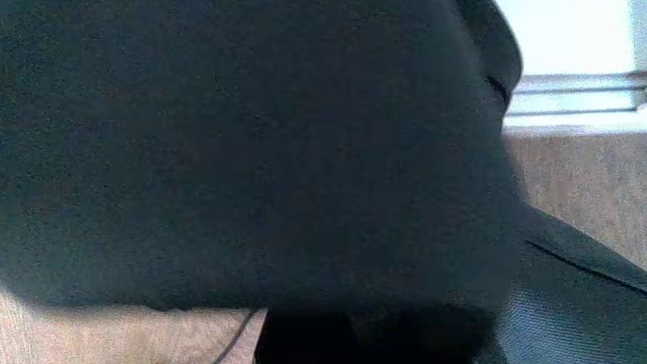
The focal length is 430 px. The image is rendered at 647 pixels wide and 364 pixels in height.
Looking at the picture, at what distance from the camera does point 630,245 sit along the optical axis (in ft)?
2.680

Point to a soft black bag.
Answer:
(223, 127)

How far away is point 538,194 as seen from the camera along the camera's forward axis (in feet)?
2.734

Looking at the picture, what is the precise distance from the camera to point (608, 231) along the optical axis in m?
0.818

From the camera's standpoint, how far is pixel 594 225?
81.8 centimetres
